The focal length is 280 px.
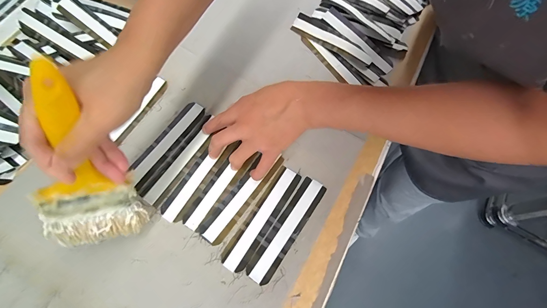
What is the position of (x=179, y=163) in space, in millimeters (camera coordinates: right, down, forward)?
(-126, 13, 376)

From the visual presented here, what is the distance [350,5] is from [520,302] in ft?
4.335

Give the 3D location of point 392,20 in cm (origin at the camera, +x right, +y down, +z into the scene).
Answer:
(19.6, -22.1, 46.5)

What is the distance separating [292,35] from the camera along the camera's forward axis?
0.459m

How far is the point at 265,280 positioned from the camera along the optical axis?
32.6cm

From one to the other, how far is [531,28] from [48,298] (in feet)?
1.625

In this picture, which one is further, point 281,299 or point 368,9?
point 368,9

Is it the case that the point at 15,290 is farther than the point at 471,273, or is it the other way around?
the point at 471,273

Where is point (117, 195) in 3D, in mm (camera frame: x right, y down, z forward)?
(-152, 40, 275)

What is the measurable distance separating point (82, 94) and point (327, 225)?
292mm

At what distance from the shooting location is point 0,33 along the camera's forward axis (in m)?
0.432

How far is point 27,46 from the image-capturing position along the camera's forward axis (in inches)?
16.28

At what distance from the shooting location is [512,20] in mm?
191

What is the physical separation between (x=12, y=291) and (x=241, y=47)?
1.411ft

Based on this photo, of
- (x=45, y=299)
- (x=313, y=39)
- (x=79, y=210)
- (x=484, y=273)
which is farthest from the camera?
(x=484, y=273)

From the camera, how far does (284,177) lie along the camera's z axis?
0.372m

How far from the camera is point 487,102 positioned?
0.241 m

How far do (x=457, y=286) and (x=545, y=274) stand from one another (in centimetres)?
30.8

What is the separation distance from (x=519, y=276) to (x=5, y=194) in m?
1.562

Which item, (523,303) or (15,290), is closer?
(15,290)

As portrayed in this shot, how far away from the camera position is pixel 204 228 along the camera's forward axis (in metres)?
0.344

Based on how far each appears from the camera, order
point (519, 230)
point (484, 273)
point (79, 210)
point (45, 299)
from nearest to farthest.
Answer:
point (79, 210)
point (45, 299)
point (519, 230)
point (484, 273)

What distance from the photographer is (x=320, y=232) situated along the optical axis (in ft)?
1.147
